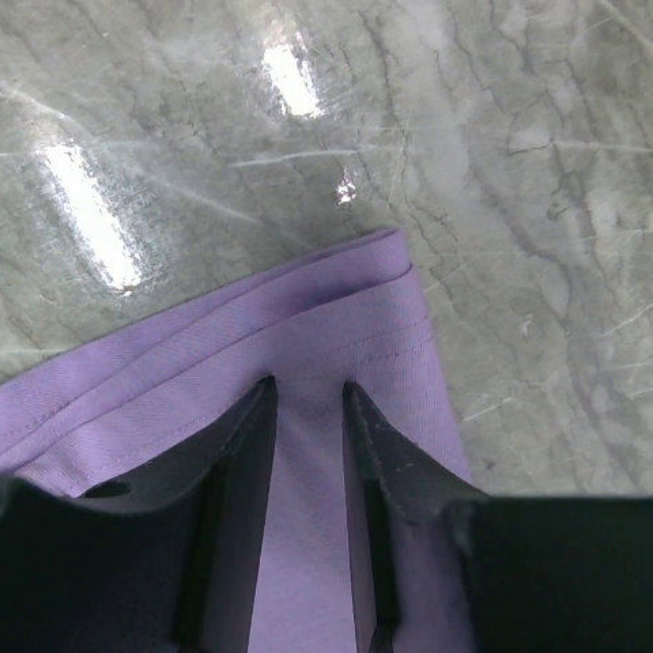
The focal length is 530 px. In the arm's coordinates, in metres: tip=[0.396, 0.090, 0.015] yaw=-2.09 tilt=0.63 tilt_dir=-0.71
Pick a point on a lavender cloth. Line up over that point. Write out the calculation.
Lavender cloth: pixel (338, 316)
Where the gripper would land: (306, 389)
Error right in the picture: about 0.009 m
Error up in the picture: about 0.021 m
Picture right, in the arm's axes = (cos(yaw), sin(yaw)) = (cos(-2.09), sin(-2.09)) = (-0.496, -0.868)
Picture up, in the arm's axes = (-sin(yaw), cos(yaw)) = (0.868, -0.496)
Move = error right * picture right + error up * picture up = 0.009 * (-0.496, -0.868) + 0.021 * (0.868, -0.496) = (0.014, -0.018) m
New position = tip + move = (0.396, 0.090) + (0.014, -0.018) = (0.410, 0.072) m
Distance to move = sqrt(0.014^2 + (-0.018)^2) = 0.023 m
Lined up already (within 0.02 m)? 0.023 >= 0.02, so no
